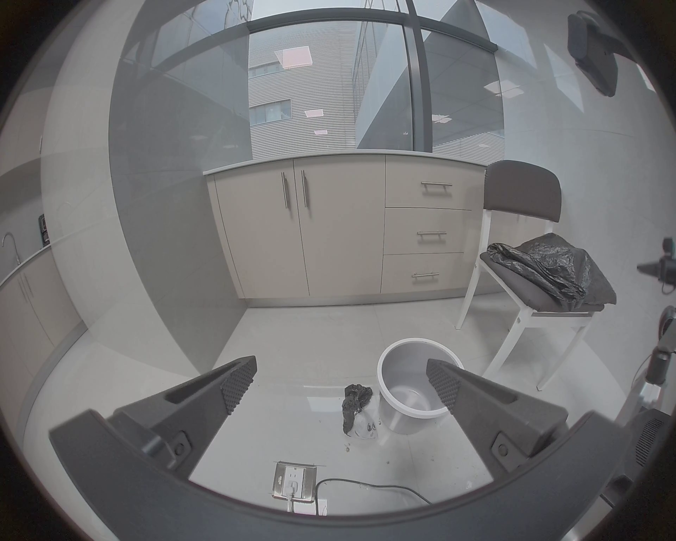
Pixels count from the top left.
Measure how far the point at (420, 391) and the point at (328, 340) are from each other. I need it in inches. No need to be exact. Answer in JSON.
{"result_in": 18}
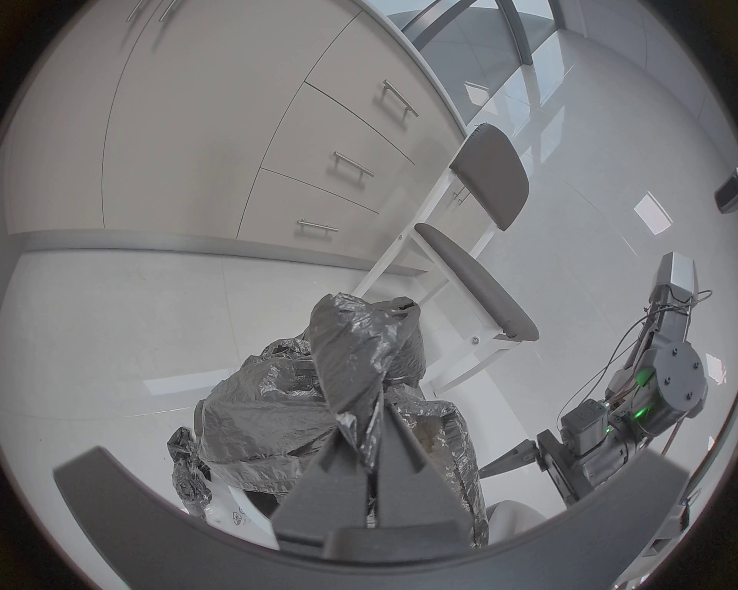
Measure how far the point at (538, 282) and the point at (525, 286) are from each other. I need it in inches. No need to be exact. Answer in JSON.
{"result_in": 3}
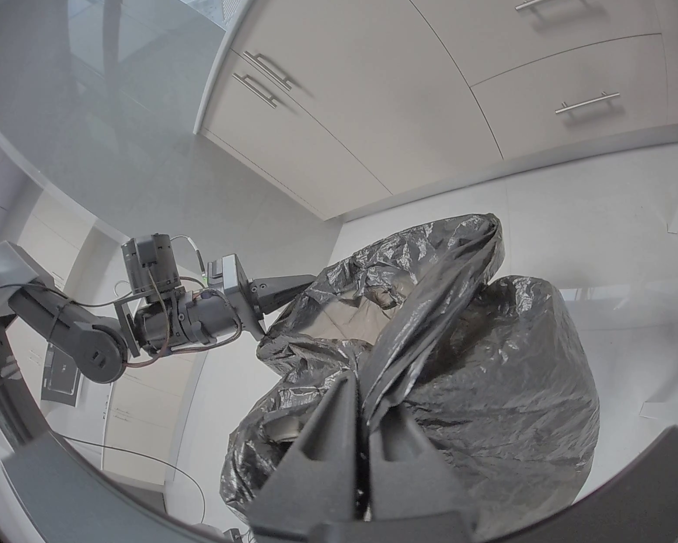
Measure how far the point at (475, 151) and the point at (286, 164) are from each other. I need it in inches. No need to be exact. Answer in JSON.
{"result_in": 25}
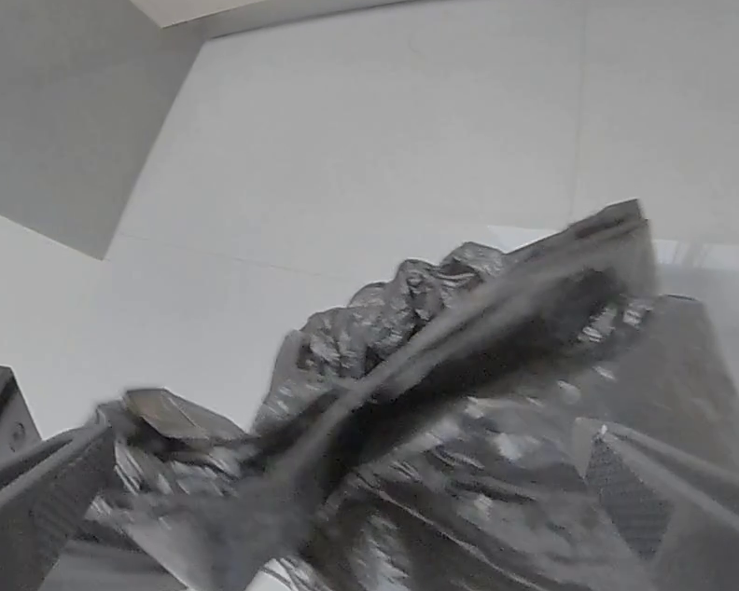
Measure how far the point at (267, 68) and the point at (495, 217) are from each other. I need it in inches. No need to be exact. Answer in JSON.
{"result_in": 20}
